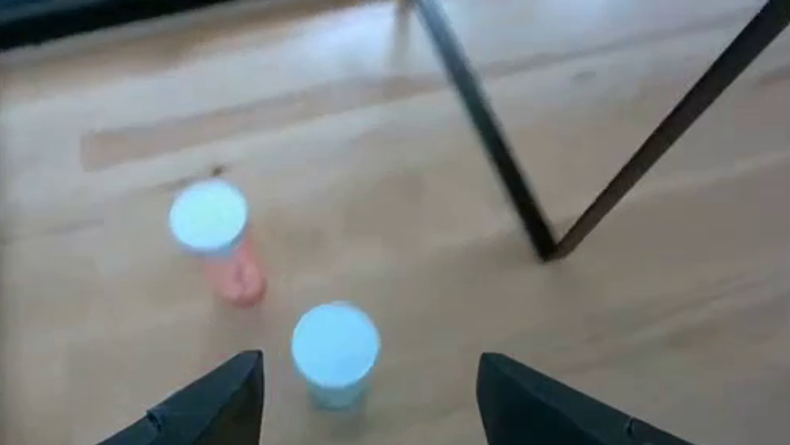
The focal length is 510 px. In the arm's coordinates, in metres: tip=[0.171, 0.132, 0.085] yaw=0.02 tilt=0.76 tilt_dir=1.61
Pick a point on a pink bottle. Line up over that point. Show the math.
Pink bottle: at (210, 213)
Spot straight below the gripper: (364, 438)
Error right in the image ≈ -0.053 m
Error up in the image ≈ 0.065 m
Image right, in the arm's axes = (cos(yaw), sin(yaw)) = (cos(0.02), sin(0.02)) = (1.000, 0.020)
Image up, in the arm's axes = (-sin(yaw), cos(yaw)) = (-0.020, 1.000)
Move = error right * image right + error up * image up = -0.053 * (1.000, 0.020) + 0.065 * (-0.020, 1.000) = (-0.054, 0.064) m
Target = tip + move = (0.171, 0.132) + (-0.054, 0.064) = (0.117, 0.196) m
Length of the move = sqrt((-0.054)^2 + 0.064^2) = 0.084 m
Lined up already (within 0.02 m)? 0.084 >= 0.02, so no
